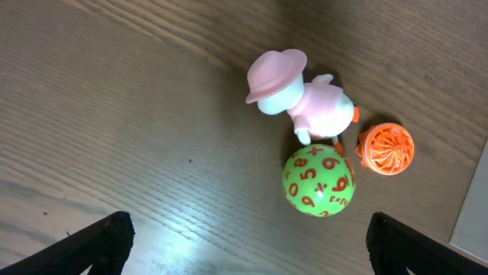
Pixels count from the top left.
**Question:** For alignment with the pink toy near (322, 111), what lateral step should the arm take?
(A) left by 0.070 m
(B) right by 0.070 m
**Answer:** B

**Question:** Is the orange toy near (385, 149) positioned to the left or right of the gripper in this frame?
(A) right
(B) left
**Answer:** A

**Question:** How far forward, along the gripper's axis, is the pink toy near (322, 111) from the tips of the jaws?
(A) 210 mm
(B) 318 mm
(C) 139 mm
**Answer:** C

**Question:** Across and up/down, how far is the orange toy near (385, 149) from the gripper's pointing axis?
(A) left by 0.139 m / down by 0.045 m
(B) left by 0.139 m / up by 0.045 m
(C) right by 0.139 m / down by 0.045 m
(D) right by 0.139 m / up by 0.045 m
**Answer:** C

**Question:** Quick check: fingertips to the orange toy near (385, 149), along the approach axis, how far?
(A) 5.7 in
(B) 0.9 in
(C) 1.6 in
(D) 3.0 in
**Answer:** A

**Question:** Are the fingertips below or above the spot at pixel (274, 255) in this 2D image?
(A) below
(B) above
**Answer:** B

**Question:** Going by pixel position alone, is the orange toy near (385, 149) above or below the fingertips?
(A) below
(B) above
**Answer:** B

